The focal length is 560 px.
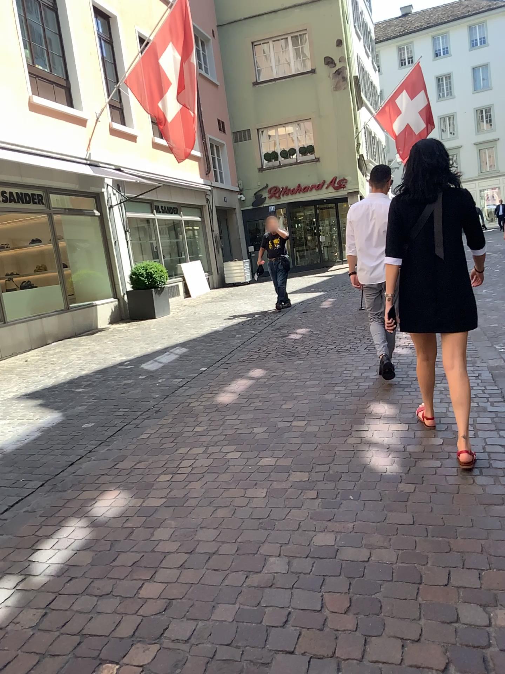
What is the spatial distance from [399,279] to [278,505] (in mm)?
1374

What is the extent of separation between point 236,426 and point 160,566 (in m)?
1.73

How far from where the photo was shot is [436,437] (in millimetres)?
3412

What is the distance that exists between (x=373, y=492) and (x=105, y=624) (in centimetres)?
138

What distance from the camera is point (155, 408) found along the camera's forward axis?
480 cm

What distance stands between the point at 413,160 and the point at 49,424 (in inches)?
138

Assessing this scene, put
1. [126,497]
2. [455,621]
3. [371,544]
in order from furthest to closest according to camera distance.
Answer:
[126,497] → [371,544] → [455,621]

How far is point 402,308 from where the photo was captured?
10.2 ft

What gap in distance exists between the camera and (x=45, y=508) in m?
3.11

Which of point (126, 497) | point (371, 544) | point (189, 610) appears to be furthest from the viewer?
point (126, 497)

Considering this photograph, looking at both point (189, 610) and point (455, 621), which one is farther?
point (189, 610)

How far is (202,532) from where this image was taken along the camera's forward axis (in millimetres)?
2588

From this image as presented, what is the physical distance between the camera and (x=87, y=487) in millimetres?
3309

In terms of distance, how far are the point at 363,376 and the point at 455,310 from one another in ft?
6.69

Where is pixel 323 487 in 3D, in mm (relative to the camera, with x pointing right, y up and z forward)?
(360, -781, 2887)

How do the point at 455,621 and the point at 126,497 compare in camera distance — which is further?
the point at 126,497

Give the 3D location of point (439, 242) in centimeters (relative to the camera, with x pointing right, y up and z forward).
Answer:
(98, 49, 295)

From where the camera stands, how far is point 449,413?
3.56 m

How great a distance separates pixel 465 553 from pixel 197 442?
202 cm

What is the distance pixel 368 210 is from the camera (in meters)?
4.49

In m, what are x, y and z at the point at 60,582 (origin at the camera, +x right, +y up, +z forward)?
(-0.80, -1.03, 2.34)

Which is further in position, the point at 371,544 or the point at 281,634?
the point at 371,544

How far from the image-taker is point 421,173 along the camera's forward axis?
9.51ft
